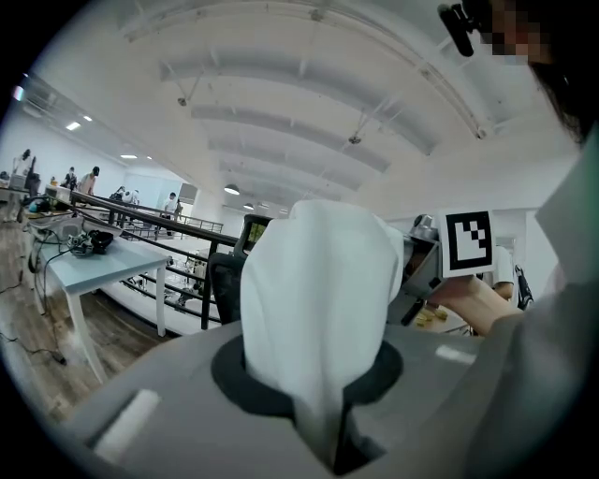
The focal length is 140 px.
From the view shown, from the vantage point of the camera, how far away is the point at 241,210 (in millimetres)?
7498

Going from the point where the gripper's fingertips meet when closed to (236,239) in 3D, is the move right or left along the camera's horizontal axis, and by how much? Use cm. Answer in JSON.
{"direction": "left", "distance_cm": 52.3}

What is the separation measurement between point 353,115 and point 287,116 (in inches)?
57.24

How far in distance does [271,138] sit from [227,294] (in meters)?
4.274

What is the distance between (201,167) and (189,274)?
191.01 inches

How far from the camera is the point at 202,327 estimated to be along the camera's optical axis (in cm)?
103.4

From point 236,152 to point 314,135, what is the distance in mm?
2841

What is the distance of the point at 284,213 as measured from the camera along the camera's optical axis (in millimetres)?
7413

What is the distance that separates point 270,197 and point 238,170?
2228mm

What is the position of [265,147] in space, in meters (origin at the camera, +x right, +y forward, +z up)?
(-1.108, 3.873, 2.882)

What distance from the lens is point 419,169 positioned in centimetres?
233.1

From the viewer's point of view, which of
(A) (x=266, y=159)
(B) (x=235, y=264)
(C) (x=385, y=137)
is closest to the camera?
(B) (x=235, y=264)

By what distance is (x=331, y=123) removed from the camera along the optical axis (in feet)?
8.406

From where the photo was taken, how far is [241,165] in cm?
478.7

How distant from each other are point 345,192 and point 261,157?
337.6 cm

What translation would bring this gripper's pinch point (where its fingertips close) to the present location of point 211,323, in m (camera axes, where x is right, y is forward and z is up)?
(-0.870, 0.995, -0.751)

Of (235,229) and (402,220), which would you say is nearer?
(402,220)

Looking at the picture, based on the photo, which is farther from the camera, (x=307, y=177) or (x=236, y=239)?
(x=307, y=177)

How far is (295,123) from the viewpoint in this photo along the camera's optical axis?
2797 millimetres

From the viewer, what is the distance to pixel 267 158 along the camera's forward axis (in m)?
4.247

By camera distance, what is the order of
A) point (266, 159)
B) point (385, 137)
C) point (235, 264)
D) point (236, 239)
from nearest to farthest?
point (235, 264) → point (236, 239) → point (385, 137) → point (266, 159)

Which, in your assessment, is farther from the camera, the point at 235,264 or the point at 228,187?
the point at 228,187

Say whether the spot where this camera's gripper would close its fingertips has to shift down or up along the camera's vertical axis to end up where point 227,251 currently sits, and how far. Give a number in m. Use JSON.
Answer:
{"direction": "down", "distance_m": 0.627}

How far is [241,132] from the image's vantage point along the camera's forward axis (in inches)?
128.38

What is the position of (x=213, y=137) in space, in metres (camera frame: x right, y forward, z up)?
(-2.708, 3.407, 3.201)

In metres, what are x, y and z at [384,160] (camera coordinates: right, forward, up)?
(2.224, 3.168, 2.124)

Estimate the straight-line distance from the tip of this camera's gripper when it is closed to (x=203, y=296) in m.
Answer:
1.291
